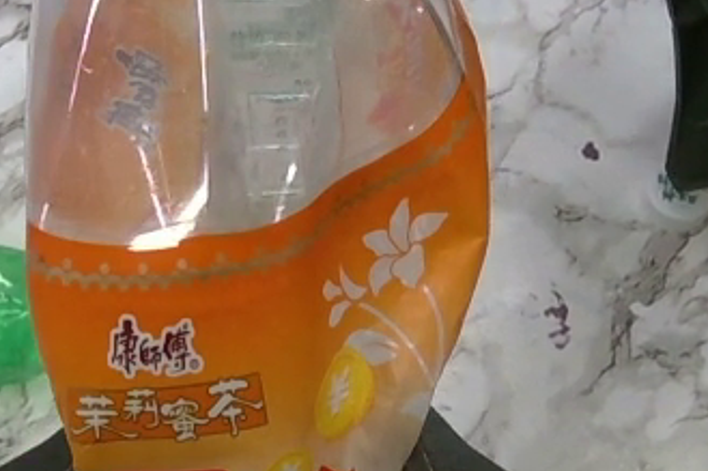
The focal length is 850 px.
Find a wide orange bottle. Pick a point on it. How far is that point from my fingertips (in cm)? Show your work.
Where the fingertips would meet: pixel (265, 392), depth ≈ 14.9 cm
Wide orange bottle: pixel (261, 125), depth ≈ 9.0 cm
Ahead = object depth - fingertip depth = 9.0 - 14.9 = -5.9 cm
Right of the fingertips ≈ 0.2 cm
Down from the fingertips ≈ -3.6 cm
Total distance = √(ahead² + right² + down²) = √((-5.9)² + 0.2² + (-3.6)²) = 6.9 cm
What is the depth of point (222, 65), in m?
0.090
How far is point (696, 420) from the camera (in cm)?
33.9
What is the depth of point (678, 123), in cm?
31.4
